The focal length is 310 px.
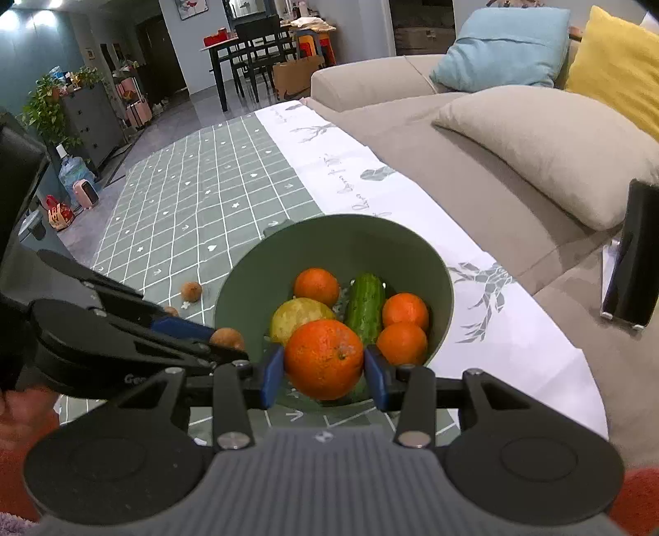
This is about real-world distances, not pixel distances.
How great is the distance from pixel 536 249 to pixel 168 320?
16.83 inches

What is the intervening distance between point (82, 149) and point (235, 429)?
3.19 m

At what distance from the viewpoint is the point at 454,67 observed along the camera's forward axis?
763 mm

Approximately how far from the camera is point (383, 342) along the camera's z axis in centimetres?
22.2

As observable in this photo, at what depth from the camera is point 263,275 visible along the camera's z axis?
0.31 meters

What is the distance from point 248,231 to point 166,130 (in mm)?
3252

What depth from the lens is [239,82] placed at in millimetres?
3015

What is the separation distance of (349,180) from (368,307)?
0.974 feet

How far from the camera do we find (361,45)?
6.456 feet

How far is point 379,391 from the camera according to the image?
0.10 meters

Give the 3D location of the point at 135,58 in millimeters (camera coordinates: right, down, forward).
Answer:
(-3481, -4002, 3725)

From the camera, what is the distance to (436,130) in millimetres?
577

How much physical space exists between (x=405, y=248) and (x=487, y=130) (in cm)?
35.3

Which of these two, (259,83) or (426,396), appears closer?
(426,396)

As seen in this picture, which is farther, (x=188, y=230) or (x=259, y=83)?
(x=259, y=83)

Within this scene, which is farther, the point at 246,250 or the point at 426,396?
the point at 246,250

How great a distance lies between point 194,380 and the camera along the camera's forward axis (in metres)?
0.09

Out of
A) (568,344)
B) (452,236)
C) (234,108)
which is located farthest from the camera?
(234,108)

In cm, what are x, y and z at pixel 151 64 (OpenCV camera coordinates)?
(-305.5, -372.1, 378.0)

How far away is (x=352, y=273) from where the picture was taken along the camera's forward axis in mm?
335

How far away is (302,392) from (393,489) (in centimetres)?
9.7

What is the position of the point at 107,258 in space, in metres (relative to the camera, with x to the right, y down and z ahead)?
(-0.429, -0.037, 0.496)

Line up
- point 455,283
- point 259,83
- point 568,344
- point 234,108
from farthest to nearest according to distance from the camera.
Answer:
point 259,83
point 234,108
point 455,283
point 568,344
